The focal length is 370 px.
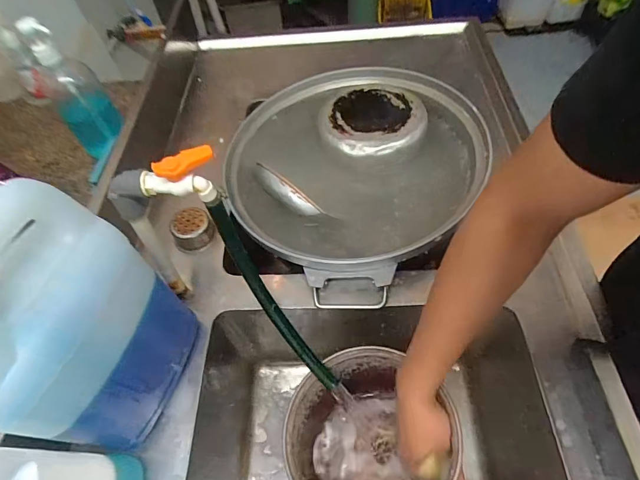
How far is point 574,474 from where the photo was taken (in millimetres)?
429

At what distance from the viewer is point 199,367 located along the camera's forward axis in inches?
20.43

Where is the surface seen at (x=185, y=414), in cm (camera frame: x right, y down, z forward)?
(-17.9, 23.3, 48.8)

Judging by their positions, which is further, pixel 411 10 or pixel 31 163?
pixel 411 10

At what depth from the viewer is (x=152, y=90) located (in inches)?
29.64

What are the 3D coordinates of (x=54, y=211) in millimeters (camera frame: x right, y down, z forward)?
(-233, -25, 321)

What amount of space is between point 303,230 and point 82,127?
1.547 feet

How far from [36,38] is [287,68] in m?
0.65

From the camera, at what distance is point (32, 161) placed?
2.387 ft

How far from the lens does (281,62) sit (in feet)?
3.44

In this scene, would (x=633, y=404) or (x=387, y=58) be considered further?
(x=387, y=58)

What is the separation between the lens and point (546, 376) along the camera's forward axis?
0.48 m

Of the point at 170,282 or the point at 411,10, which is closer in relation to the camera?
the point at 170,282

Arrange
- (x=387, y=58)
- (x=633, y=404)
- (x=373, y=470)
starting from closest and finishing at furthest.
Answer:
1. (x=633, y=404)
2. (x=373, y=470)
3. (x=387, y=58)

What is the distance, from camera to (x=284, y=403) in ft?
2.56

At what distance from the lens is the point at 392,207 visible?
24.53 inches

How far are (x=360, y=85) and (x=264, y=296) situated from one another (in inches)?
19.80

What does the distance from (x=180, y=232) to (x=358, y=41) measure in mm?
726

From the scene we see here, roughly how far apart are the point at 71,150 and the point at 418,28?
85.2 cm

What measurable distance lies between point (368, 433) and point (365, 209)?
37.5 centimetres

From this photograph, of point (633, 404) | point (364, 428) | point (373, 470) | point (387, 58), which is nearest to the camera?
point (633, 404)

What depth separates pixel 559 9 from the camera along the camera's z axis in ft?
6.84

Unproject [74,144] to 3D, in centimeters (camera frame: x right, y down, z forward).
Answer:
(-52.0, -20.2, 77.6)
